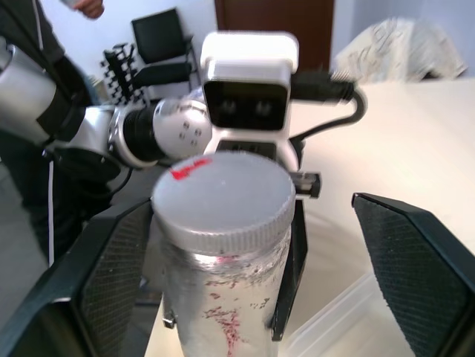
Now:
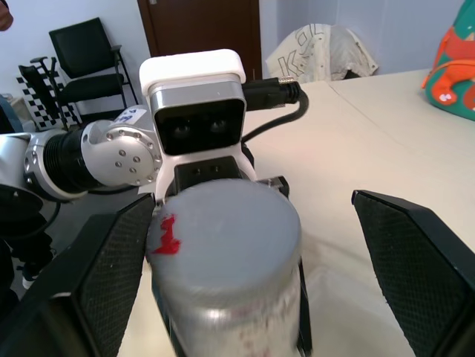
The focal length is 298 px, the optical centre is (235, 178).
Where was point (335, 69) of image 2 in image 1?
[413, 69]
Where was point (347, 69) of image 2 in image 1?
[427, 70]
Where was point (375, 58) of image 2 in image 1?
[463, 59]
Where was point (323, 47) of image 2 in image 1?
[401, 44]
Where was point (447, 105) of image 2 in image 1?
out of view
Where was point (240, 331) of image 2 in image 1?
moved
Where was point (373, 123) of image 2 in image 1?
[449, 131]
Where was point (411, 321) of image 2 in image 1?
on the gripper
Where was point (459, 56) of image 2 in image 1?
out of view
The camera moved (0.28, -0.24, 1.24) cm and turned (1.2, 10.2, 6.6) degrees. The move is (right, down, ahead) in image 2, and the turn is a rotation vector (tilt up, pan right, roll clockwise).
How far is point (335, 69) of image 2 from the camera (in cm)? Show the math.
Match in image 1: (413, 69)
Lens distortion: small
Without the rotation = (413, 69) rotated by (-1.2, -10.2, -6.6) degrees = (335, 69)
Shift in x = 335 - 335 = 0 px, too small to triangulate
Depth by eye ~ 120.4 cm
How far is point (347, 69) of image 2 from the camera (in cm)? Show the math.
Match in image 1: (427, 70)
Lens distortion: small
Without the rotation = (427, 70) rotated by (-1.2, -10.2, -6.6) degrees = (346, 69)
Shift in x = 346 - 347 = -1 px, too small to triangulate
Depth by eye ~ 112.1 cm
